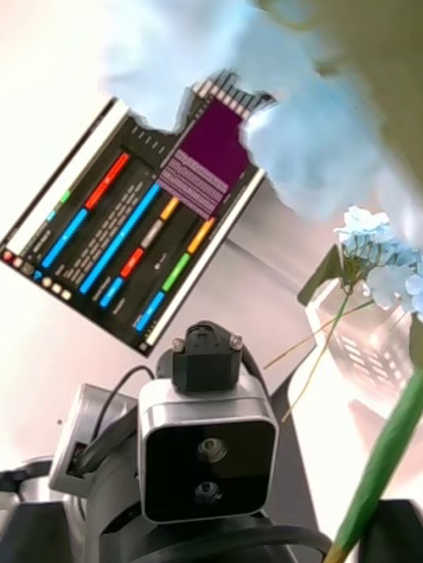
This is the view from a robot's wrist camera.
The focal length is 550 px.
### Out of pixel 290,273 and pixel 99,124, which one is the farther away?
Pixel 290,273, it's more distant.

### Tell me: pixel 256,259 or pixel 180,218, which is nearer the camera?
The closer one is pixel 180,218.

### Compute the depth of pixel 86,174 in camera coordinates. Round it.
Looks like 1.9 m.

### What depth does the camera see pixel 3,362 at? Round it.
I'd say 2.6 m.

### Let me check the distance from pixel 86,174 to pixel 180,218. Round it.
Close to 0.4 m.

